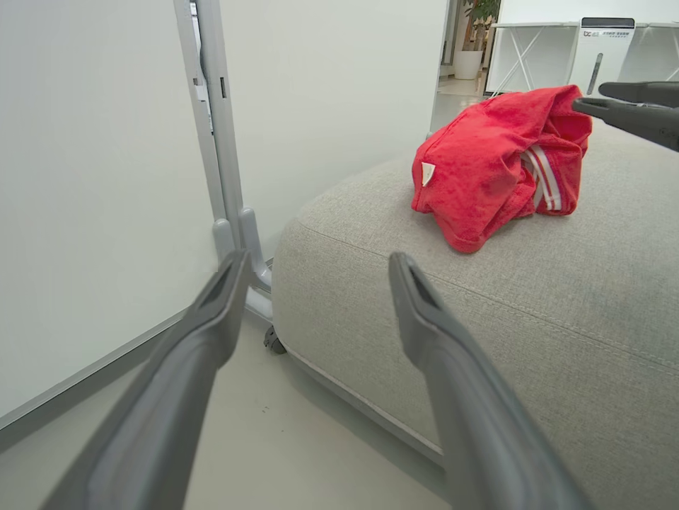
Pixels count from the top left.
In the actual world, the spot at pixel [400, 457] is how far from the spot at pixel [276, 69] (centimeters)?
72.8 cm

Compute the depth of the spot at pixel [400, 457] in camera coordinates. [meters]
0.533 m

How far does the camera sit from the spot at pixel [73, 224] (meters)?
0.468 m

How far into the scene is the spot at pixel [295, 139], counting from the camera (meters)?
0.790 m

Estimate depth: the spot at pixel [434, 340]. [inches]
3.2 in

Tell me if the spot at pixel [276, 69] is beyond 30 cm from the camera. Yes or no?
Yes

